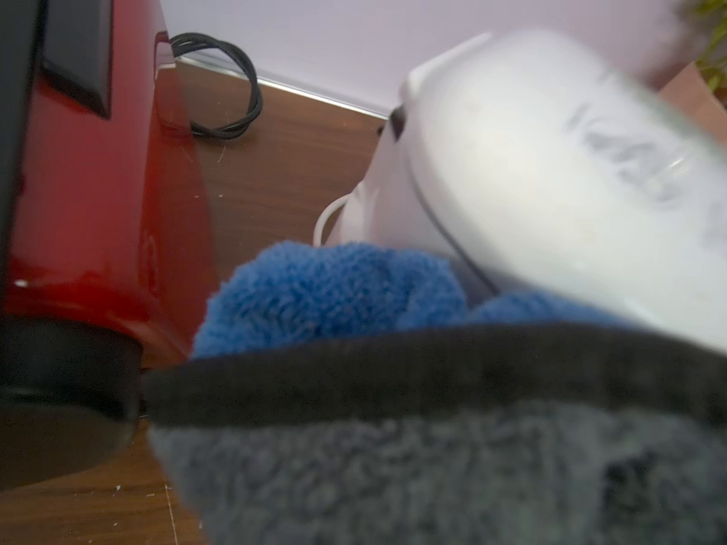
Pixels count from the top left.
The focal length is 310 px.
depth from camera for the red machine
Answer in centimeters. Digits only.
Answer: 8.9
Estimate depth: point (654, 186). Answer in centimeters. Digits only.
Answer: 6.7
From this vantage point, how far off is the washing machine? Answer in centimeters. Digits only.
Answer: Not in frame
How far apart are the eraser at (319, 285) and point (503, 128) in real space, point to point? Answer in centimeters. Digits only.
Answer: Not visible
How far is point (694, 73) from where the picture was taken? Answer in centimeters. Digits only.
Answer: 39.7
